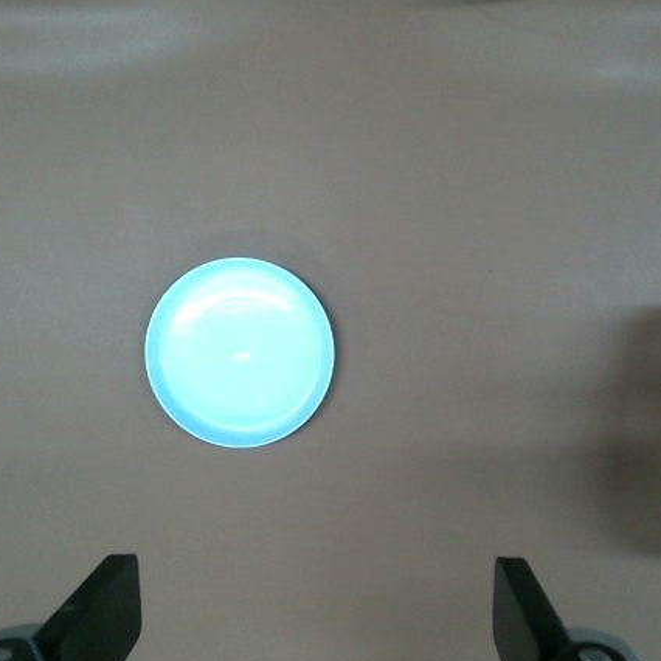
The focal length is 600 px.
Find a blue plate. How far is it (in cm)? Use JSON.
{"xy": [239, 351], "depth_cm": 59.8}
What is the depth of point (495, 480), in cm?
60.8
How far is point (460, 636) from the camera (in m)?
0.618
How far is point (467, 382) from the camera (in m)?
0.603
